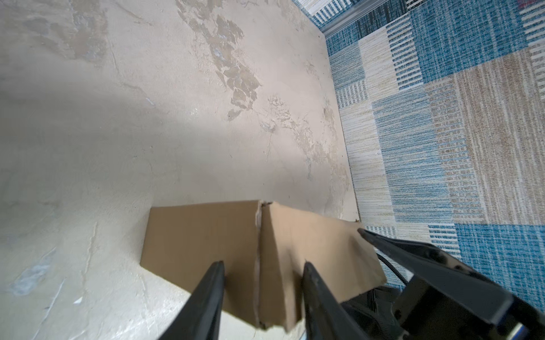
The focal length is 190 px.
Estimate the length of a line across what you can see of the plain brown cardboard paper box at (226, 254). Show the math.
Physical size ≈ 19.9 cm
Endpoints: (145, 234), (368, 290)
Size in the image = sqrt((368 - 145)^2 + (290 - 234)^2) = 230 px
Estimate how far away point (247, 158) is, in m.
0.307
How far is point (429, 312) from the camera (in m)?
0.159
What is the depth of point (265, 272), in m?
0.085
